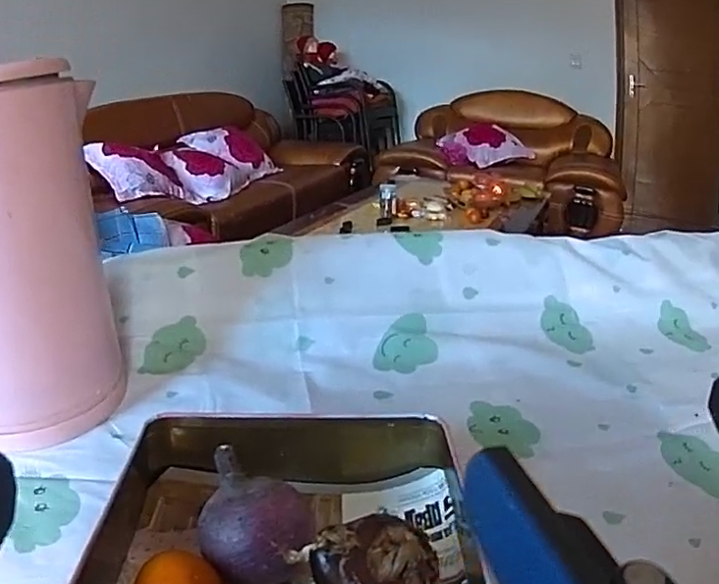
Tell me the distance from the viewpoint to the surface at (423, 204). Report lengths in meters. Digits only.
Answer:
2.208
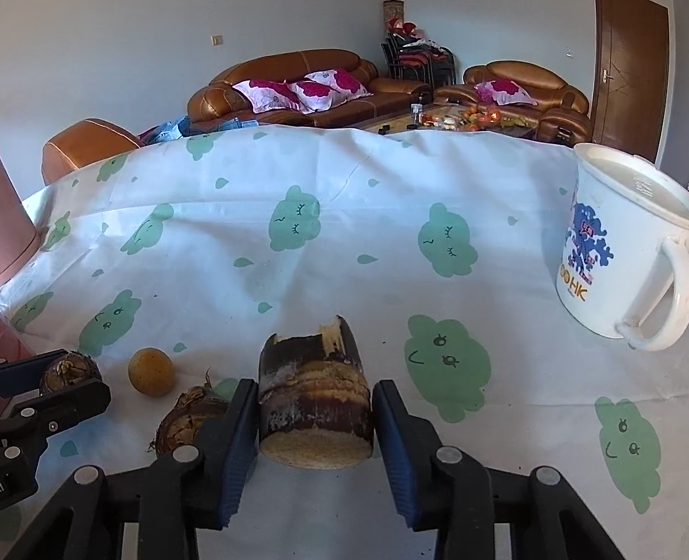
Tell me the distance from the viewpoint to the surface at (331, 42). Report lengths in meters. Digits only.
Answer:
2.984
